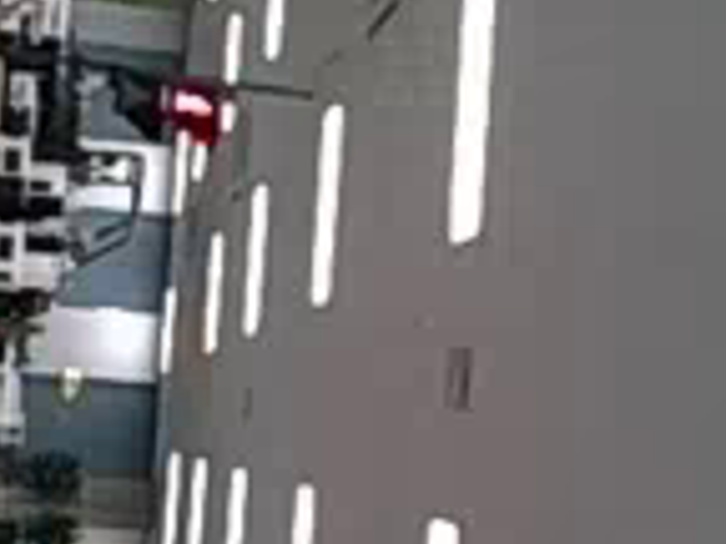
Find the real distance, not the image one, between pixel (471,103) and pixel (572,491). I need it in centimetres.
=> Roughly 183 cm.
In the actual world, pixel (224,345) is how far from pixel (214,486) in centimetres?
=> It's about 123 cm.
Please report the distance between the lens and pixel (224,345). I need it in centimetres.
=> Estimated at 949 cm.
Farther one, pixel (214,486) or pixel (637,78)?
=> Pixel (214,486) is more distant.
Measure pixel (63,501) to pixel (637,78), straight line. I need it in centimetres.
=> Looks like 907 cm.
Could you check if pixel (63,501) is closer to the camera than 2300 cm?
=> Yes
